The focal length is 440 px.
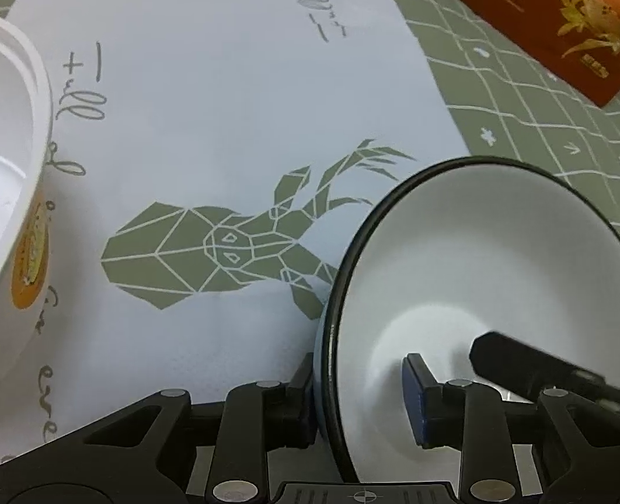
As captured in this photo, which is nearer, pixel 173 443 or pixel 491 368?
pixel 173 443

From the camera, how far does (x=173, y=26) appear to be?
0.237 metres

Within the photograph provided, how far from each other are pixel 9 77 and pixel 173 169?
0.091 metres

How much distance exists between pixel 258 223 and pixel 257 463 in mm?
135

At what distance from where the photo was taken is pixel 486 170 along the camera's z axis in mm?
152

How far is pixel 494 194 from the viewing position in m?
0.158

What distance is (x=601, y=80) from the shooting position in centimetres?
35.8

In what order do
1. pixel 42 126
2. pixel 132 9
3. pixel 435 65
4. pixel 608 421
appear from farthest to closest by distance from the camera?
pixel 435 65 → pixel 132 9 → pixel 42 126 → pixel 608 421

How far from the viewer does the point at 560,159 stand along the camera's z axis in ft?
0.955

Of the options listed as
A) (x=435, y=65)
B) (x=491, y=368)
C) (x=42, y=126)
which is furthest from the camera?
(x=435, y=65)

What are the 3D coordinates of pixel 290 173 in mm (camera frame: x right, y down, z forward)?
(-10, -38, 210)

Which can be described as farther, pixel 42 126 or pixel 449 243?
pixel 449 243

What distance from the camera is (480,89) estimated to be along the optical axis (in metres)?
0.296

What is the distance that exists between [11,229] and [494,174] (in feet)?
0.520

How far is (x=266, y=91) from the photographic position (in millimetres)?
231

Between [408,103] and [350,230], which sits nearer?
[350,230]

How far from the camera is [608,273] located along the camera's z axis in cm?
14.8

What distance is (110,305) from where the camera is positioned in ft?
0.524

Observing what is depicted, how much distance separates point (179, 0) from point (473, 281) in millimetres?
253

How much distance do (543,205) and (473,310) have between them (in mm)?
53

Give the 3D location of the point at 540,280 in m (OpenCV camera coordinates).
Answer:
(0.097, 0.012, 0.167)

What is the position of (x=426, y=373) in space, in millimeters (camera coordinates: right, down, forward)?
(33, 35, 120)

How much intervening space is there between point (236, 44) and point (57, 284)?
0.172 m
